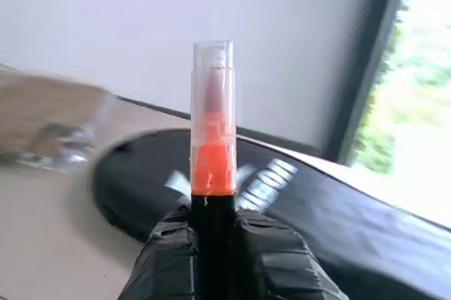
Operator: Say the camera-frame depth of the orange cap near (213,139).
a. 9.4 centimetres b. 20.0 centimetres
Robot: a. 9.4 centimetres
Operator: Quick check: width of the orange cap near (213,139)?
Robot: 1.0 centimetres
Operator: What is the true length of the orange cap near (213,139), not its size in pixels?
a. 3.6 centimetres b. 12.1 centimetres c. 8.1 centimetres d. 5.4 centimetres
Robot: a. 3.6 centimetres
